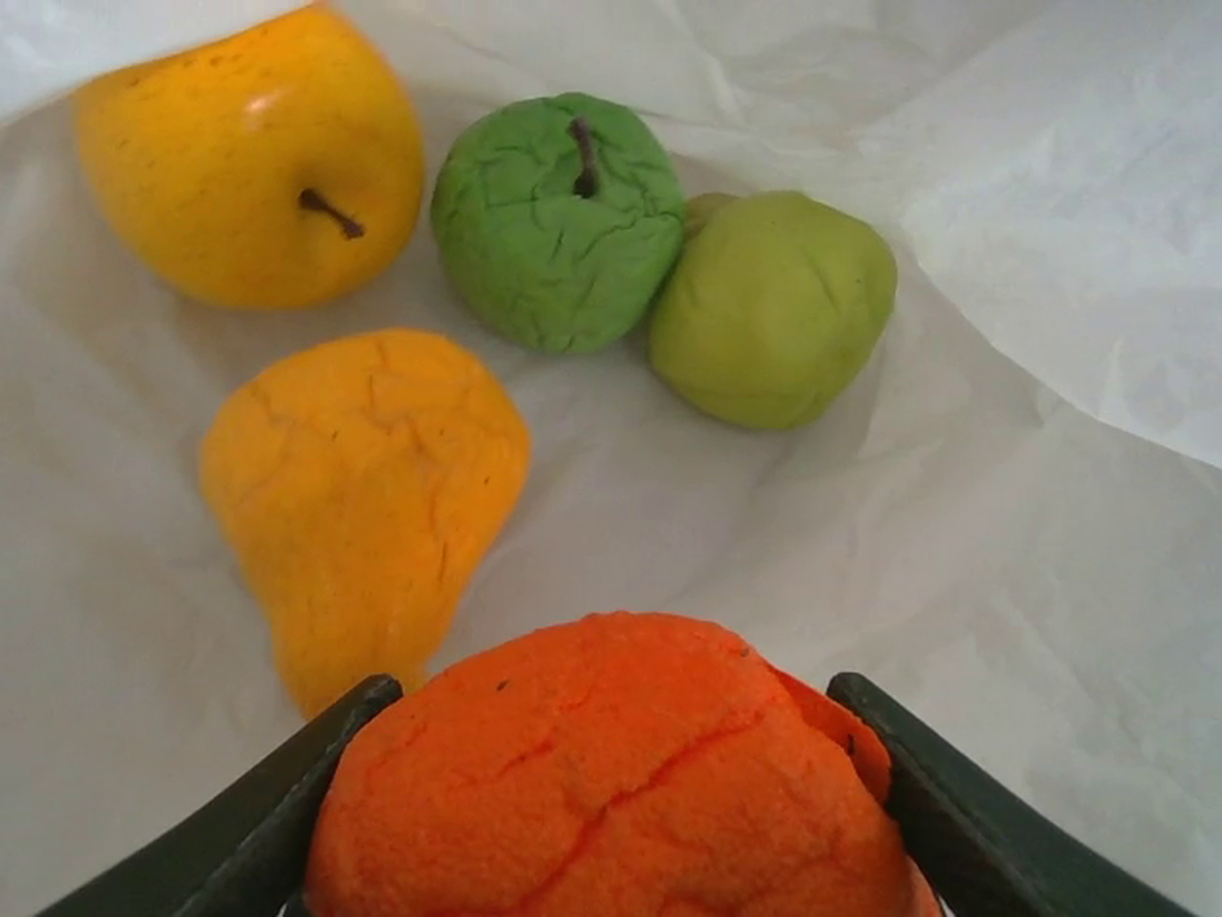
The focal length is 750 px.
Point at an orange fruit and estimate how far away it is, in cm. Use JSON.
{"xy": [608, 765], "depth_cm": 7.0}
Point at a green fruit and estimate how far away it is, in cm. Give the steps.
Location: (774, 310)
Edges: (736, 423), (810, 200)
Size in the image = sqrt((810 - 736)^2 + (423 - 200)^2) = 235 px
Real size ≈ 6.7 cm
Depth = focal length * real size / size in the image = 750 * 6.7 / 235 = 21.4 cm
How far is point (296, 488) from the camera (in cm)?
15.1
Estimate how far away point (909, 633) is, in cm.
23.3
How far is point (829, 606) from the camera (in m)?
0.229
